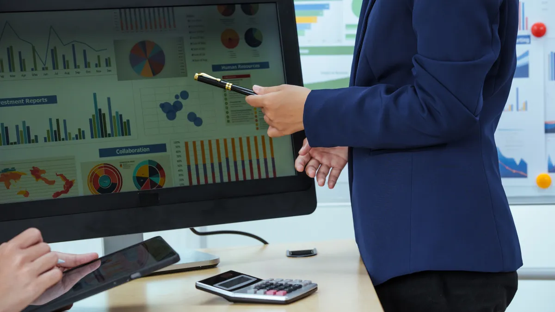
### Estimate the camera's range to the monitor stand at (184, 255). Use a full sentence.
The z-distance from the camera to the monitor stand at (184, 255) is 124 cm.

### For this photo, is the calculator at (257, 289) or the black cable at (229, 232) closer to the camera? Use a full sentence.
From the camera's viewpoint, the closer of the calculator at (257, 289) and the black cable at (229, 232) is the calculator.

### Between the black pen at (223, 84) and the tablet computer at (106, 274), what's closest to the camera? Use a full sentence.
Between the black pen at (223, 84) and the tablet computer at (106, 274), the one closer to the camera is the tablet computer.

### The calculator at (257, 289) — real length? Use a full sentence.
From one end to the other, the calculator at (257, 289) is roughly 16 cm.

